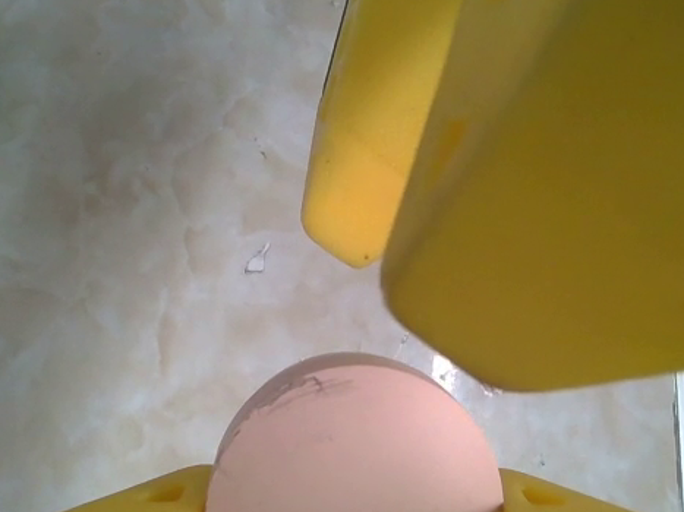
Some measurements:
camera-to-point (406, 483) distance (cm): 7.1
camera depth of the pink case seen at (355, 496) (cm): 6.9
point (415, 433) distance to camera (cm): 7.2
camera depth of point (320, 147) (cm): 10.7
